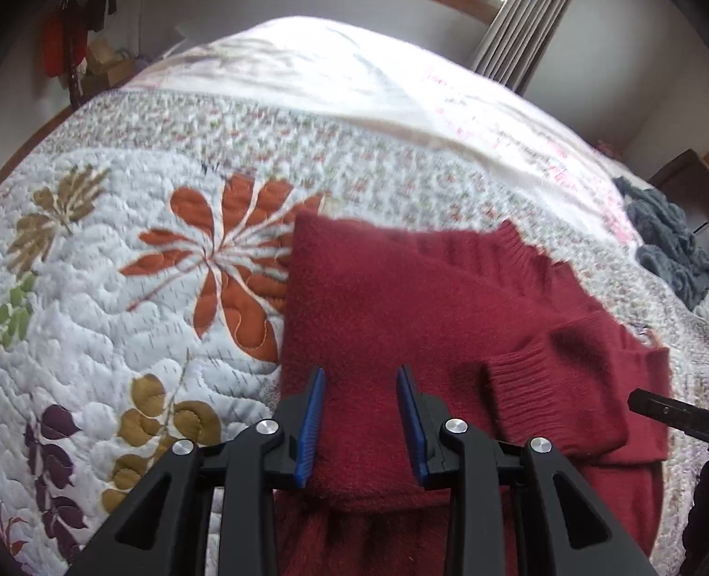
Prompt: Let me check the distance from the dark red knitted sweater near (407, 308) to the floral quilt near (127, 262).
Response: around 18 cm

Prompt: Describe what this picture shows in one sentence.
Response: A gripper with blue-lined fingers is held over a partly folded dark red sweater lying on a bed with a patterned quilt.

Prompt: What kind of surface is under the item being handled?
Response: It is a bed covered with a white quilt that has colourful leaf and flower patterns.

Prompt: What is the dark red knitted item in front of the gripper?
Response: A sweater

